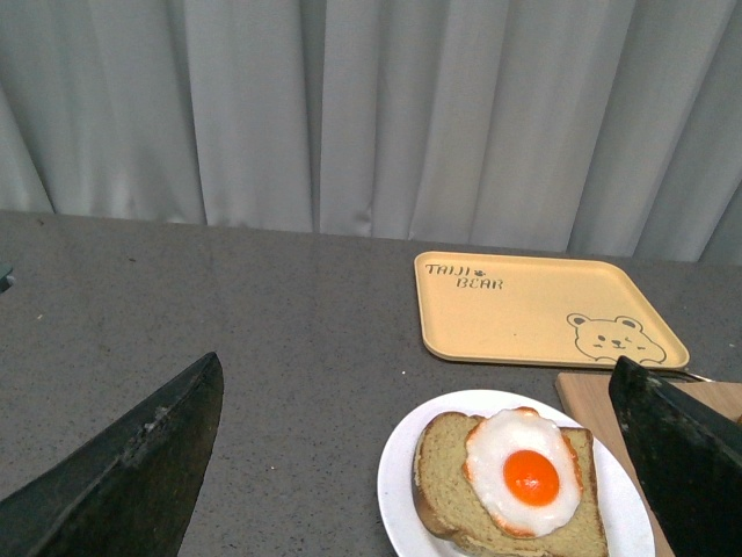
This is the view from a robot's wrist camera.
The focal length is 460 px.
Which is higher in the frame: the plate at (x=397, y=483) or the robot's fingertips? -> the robot's fingertips
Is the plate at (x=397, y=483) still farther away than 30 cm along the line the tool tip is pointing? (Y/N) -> N
